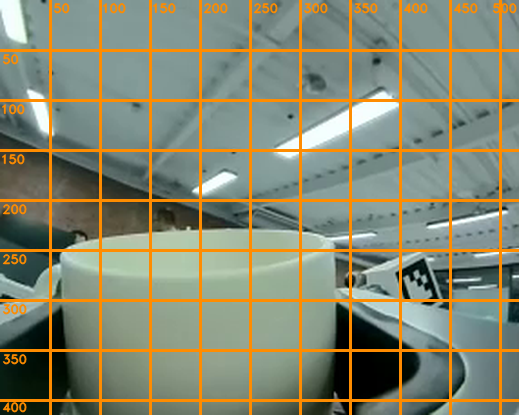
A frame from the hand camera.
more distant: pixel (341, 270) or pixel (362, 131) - Pixel (341, 270).
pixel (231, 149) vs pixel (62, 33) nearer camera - Pixel (62, 33).
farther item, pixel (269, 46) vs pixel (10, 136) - Pixel (10, 136).
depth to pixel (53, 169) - 3.8 meters.
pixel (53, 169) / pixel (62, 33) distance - 2.9 meters.
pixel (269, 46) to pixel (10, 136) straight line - 4.7 meters.
